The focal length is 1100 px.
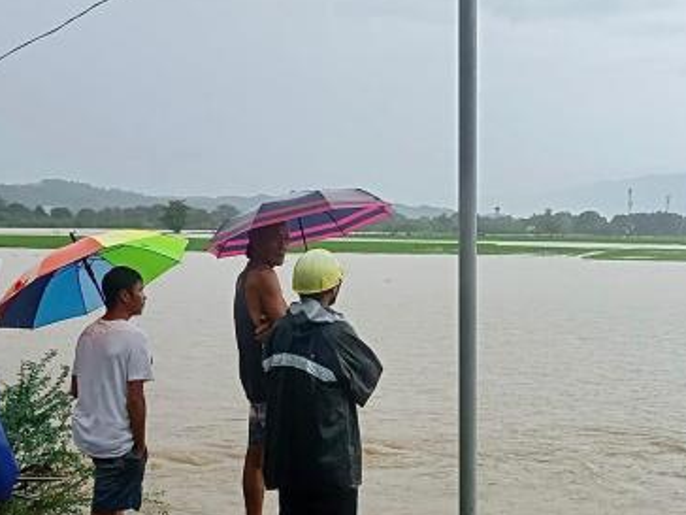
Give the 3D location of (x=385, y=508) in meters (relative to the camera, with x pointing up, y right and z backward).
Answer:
(-2.27, 0.38, -9.97)

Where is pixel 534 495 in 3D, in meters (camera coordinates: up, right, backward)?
(-2.34, 1.88, -10.73)

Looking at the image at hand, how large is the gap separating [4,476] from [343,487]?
120 centimetres

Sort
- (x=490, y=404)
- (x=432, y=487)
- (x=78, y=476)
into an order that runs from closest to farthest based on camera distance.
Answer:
(x=78, y=476) < (x=432, y=487) < (x=490, y=404)

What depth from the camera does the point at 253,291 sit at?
4.51 meters

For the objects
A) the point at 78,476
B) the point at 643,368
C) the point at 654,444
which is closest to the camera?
the point at 78,476

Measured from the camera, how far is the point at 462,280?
14.0ft

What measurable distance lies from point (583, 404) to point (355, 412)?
12.5 m

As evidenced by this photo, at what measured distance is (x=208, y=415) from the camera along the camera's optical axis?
14604mm

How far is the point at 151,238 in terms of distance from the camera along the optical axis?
514 centimetres

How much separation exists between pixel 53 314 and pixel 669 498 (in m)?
7.34

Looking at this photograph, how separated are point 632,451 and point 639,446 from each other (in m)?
0.35

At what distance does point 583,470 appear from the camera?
11828 millimetres

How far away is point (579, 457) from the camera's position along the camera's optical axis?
12501 millimetres

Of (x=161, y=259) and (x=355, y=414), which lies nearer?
(x=355, y=414)

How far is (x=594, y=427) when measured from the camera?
14.2 meters

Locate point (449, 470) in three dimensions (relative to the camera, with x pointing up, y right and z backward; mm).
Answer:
(-2247, 1123, -11575)

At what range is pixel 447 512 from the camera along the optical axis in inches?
386

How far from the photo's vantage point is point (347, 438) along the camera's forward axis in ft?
13.0

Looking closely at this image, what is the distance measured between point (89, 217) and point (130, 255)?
241 feet

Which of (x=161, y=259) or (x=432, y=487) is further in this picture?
(x=432, y=487)

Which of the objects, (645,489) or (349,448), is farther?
(645,489)

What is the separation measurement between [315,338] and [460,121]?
3.44 ft
